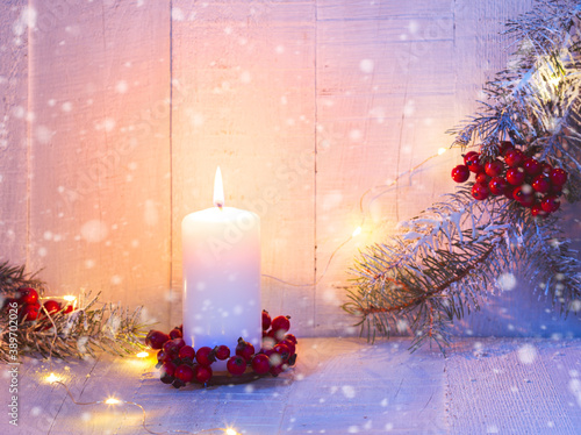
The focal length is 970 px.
Where along the depth axis is the candle flame, counting from the camera, in inches? A rough figure will do. Leave out the unit.
27

Report the point-to-point distance between the red berry cluster at (237,364) and the candle flame at (219,190). Use inches. A rough figure will do. Leave out the unit.
5

What's the distance to the red berry cluster at (237,364) from the camera position, in inches? A rough figure will do. Leave out the unit.
26

Using depth, how far is point (533,26) from the white pillar candle at (221,277), in inches? A rough figure will do. Leave out the unit.
11

Does the white pillar candle lie beyond 12 inches of the camera? Answer yes or no.
yes

How far away from the viewer does point (440,135) sit, in inches? A rough figure will do. Leave out the unit.
29

